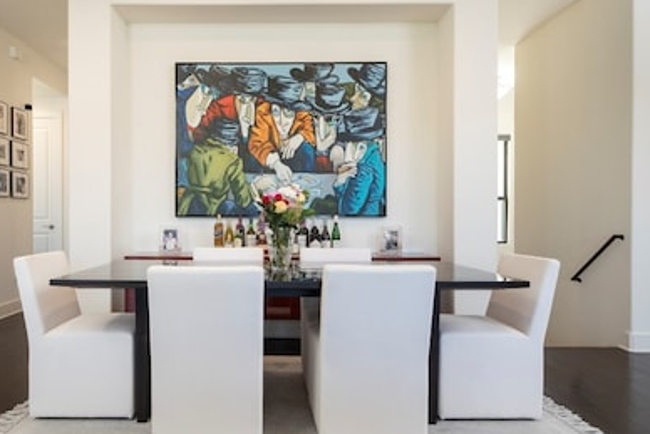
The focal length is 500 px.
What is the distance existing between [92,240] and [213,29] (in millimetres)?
2034

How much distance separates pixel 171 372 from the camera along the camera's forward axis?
2.00 metres

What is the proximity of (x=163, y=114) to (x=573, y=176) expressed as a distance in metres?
3.74

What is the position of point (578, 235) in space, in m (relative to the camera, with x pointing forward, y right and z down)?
(4.81, 2.24, 0.16)

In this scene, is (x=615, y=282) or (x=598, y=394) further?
(x=615, y=282)

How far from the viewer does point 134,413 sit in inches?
94.7

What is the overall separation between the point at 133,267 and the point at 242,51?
2262 millimetres

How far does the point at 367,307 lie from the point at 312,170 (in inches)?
88.9

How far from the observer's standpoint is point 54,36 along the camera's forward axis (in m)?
4.87

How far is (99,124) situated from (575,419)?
3520 mm

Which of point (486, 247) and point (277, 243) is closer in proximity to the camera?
point (277, 243)

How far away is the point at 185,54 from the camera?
13.6ft

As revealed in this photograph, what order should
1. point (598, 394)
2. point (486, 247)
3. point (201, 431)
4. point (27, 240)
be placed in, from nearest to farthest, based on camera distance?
point (201, 431)
point (598, 394)
point (486, 247)
point (27, 240)

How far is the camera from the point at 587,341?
185 inches

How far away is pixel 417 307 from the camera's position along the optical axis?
7.02 feet

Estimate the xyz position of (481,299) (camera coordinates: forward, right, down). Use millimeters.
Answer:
(3963, 1157, 622)

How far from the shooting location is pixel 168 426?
6.65ft

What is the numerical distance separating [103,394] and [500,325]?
2073mm

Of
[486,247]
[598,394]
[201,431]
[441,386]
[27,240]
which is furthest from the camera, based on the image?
[27,240]

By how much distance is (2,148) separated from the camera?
15.3 ft

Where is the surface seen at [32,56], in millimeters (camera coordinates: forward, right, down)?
(5212, -3277, -1802)

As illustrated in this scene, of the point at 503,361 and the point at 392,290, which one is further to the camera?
the point at 503,361

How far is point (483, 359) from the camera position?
2.59 meters
